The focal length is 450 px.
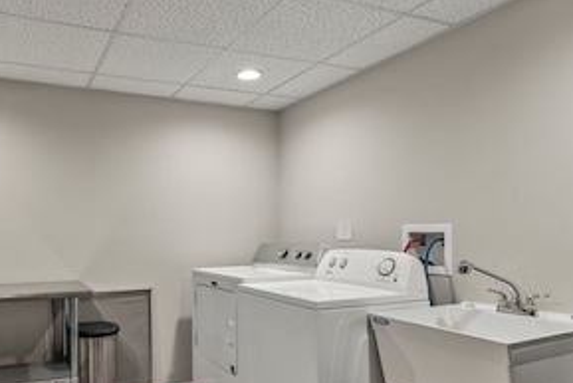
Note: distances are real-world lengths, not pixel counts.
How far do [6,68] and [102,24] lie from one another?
98 centimetres

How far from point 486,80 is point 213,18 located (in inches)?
55.5

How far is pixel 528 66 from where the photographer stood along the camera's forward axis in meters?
2.42

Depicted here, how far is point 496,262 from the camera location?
8.01ft

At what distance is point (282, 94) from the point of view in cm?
368

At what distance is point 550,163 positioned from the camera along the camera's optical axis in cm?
230

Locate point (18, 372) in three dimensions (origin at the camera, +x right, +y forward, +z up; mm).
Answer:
(-1769, 2531, -1189)

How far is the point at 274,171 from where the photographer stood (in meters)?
4.10

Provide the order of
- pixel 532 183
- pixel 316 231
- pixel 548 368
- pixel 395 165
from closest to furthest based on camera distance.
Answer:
1. pixel 548 368
2. pixel 532 183
3. pixel 395 165
4. pixel 316 231

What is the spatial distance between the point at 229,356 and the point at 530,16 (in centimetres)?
236

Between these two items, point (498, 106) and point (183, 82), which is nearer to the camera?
point (498, 106)

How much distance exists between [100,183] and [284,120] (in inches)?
67.9

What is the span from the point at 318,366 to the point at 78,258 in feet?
6.57

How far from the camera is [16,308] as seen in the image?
2724 millimetres

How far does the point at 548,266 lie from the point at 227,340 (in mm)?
1721

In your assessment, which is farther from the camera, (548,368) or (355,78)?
(355,78)

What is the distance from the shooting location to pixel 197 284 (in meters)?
3.23

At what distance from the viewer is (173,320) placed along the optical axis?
3.41 m

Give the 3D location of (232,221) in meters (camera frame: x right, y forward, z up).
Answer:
(-0.51, 3.82, -0.27)

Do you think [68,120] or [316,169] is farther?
[316,169]

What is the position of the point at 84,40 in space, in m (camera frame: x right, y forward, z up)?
(-1.17, 2.41, 0.85)

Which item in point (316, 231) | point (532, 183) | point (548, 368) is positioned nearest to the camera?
point (548, 368)

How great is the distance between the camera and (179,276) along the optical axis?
348cm
